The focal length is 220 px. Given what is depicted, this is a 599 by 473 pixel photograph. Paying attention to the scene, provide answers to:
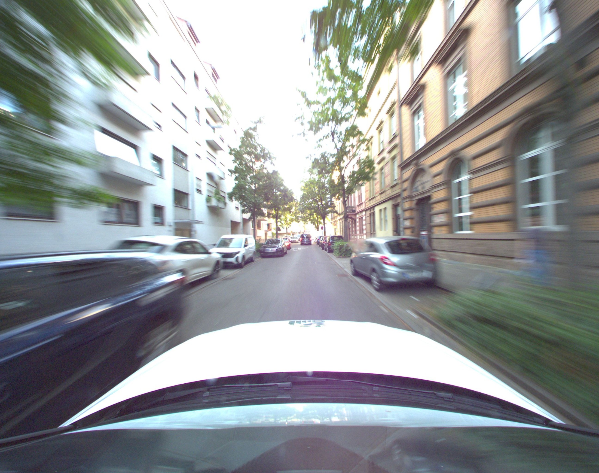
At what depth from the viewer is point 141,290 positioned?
2567mm

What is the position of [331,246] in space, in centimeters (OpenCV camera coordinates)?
(251, 102, 2004)

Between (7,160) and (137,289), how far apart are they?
2.96 metres

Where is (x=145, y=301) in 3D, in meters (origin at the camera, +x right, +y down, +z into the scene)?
(-1.78, 0.73, 2.51)

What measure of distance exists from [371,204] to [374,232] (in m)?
2.87

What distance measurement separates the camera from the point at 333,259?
1499 cm

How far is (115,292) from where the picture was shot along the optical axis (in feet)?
7.48

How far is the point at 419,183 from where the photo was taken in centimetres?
1341

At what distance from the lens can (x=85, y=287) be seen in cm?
200

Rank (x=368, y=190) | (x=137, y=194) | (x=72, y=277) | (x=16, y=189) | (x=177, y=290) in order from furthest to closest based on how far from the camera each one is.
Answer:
(x=368, y=190), (x=137, y=194), (x=16, y=189), (x=177, y=290), (x=72, y=277)

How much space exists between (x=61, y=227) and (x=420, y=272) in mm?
11485

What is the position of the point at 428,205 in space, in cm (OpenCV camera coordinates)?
(720, -168, 1297)

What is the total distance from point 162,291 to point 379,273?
485 centimetres

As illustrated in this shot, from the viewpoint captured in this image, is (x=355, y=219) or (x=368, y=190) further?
(x=355, y=219)

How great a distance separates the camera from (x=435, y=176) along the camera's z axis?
11.2 meters

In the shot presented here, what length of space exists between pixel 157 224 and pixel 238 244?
4580mm

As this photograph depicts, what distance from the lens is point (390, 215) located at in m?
17.5

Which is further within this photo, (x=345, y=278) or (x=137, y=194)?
(x=137, y=194)

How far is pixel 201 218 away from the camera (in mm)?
17909

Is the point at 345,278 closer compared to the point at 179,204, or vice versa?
the point at 345,278

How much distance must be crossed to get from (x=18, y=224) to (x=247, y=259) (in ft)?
27.4

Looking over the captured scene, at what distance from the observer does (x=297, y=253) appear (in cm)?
2056

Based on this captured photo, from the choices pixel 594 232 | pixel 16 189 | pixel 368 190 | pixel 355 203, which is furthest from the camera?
pixel 355 203
